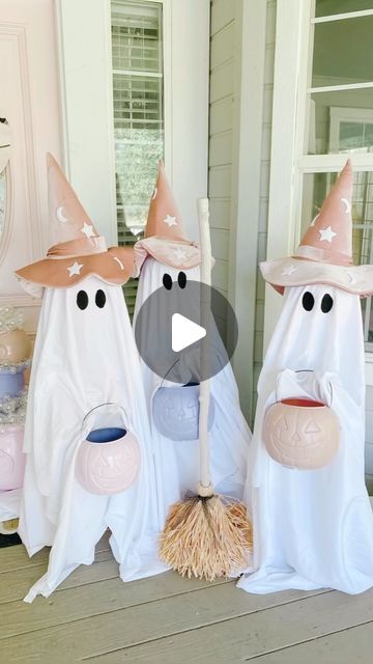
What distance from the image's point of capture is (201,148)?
6.73 feet

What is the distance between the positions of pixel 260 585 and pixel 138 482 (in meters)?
0.47

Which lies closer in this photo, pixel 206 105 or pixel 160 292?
pixel 160 292

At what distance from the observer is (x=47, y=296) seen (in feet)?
5.00

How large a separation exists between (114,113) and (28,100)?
1.05 ft

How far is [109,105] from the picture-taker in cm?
188

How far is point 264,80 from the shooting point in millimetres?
1766

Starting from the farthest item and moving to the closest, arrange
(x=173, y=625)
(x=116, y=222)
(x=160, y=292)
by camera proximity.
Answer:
(x=116, y=222), (x=160, y=292), (x=173, y=625)

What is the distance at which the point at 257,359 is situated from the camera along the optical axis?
2.01m

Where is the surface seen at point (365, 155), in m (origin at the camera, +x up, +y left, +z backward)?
(0.60, -0.61, -1.74)

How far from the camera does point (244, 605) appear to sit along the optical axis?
1.45 m

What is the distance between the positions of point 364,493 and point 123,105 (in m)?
1.59

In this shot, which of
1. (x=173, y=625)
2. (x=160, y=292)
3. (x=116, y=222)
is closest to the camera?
(x=173, y=625)

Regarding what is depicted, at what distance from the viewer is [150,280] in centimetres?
166

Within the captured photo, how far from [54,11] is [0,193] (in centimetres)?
67

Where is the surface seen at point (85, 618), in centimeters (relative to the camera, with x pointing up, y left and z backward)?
(-78, 28, -140)

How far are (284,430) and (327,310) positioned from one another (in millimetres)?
376

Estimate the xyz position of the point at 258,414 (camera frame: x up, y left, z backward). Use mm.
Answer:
(-251, -220, -1563)

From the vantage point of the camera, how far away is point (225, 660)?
1.28 m

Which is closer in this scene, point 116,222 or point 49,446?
point 49,446

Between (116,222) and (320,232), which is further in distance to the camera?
(116,222)

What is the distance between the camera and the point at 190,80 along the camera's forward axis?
77.9 inches

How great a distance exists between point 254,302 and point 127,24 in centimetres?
113
